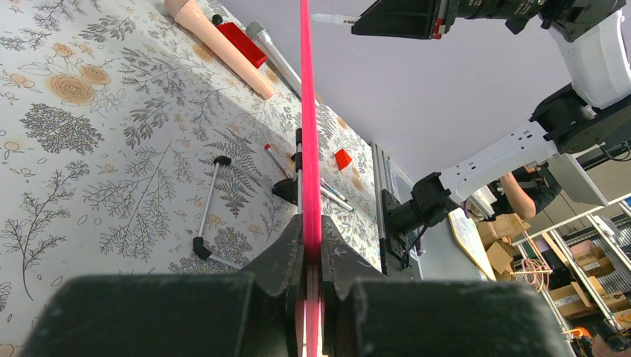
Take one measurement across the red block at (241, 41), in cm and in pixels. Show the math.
Actual size ≈ 10.1 cm
Edges: (223, 23), (262, 62)
Size in pixels = sqrt((262 - 223)^2 + (62 - 23)^2) = 55 px
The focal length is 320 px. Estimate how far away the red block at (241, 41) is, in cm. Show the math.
Distance from the camera = focal length * actual size / size in pixels = 320 * 10.1 / 55 = 58.8 cm
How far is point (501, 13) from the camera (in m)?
0.35
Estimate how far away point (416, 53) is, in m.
0.80
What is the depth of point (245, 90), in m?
0.60
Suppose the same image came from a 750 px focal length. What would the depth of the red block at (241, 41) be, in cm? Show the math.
Distance from the camera = focal length * actual size / size in pixels = 750 * 10.1 / 55 = 137.7 cm
